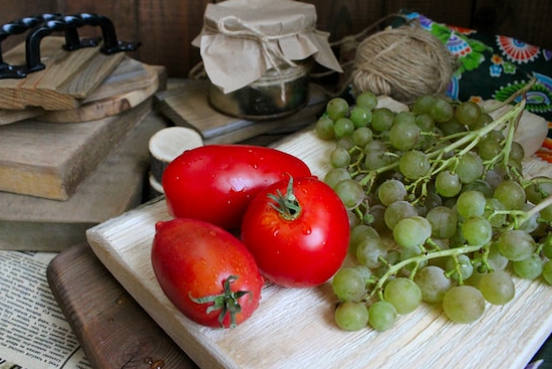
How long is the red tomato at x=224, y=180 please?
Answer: 3.0 inches
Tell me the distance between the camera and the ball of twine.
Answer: 26.4 inches
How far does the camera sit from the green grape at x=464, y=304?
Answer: 18.5 inches
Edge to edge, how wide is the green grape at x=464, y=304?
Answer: 0.7 inches
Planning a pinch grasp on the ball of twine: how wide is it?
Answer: 2.8 inches
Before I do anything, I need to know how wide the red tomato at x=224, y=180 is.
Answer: 1.8 inches
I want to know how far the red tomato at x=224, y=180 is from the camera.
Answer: 19.7 inches
